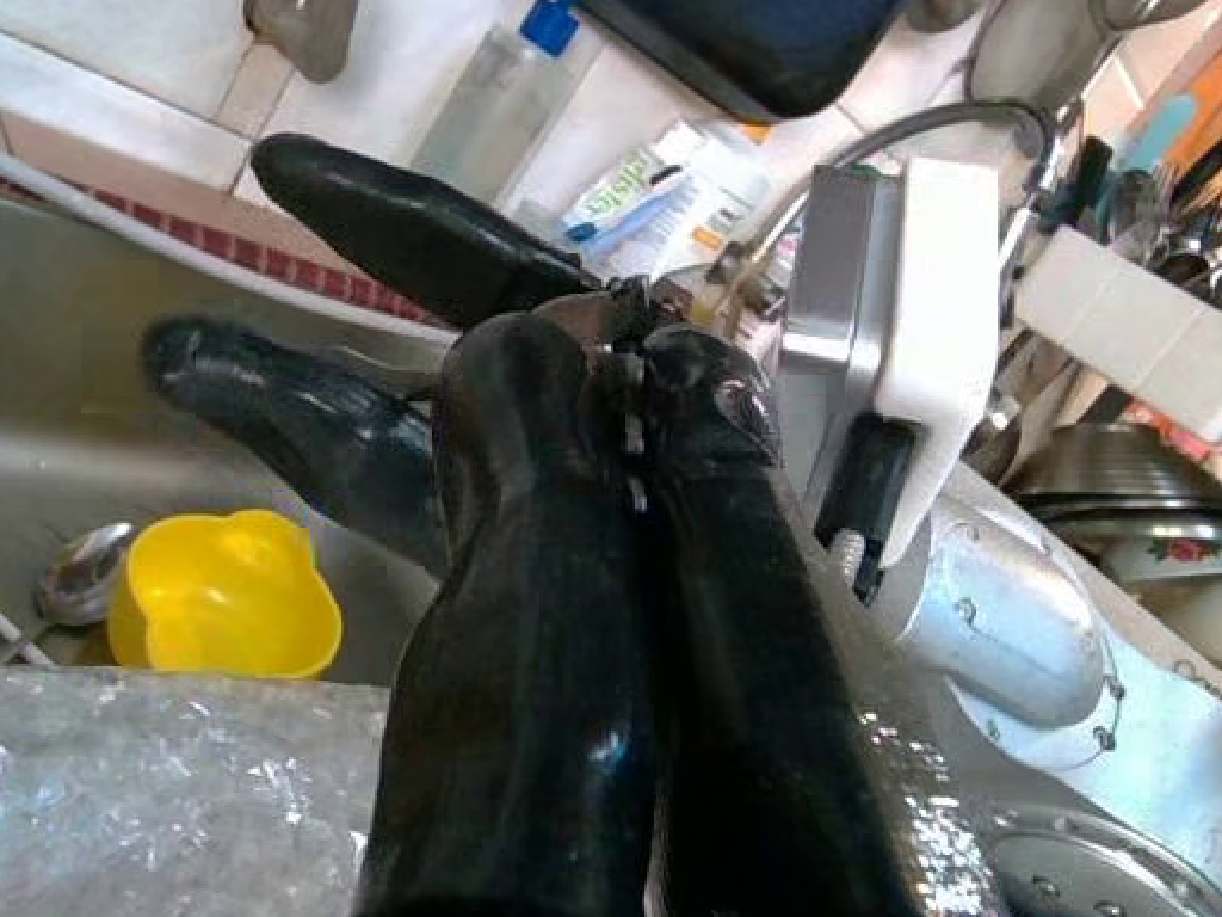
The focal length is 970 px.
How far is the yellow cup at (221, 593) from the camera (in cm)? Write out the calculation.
Actual span: about 10.4 cm
Edge pixels: (113, 593), (332, 593)
Span in pixels = 332 - 113 = 219 px
Distance from the camera = focal length * actual span / span in pixels = 970 * 10.4 / 219 = 46.1 cm
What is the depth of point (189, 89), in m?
0.523
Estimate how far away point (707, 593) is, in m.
0.065
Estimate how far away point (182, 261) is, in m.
0.473
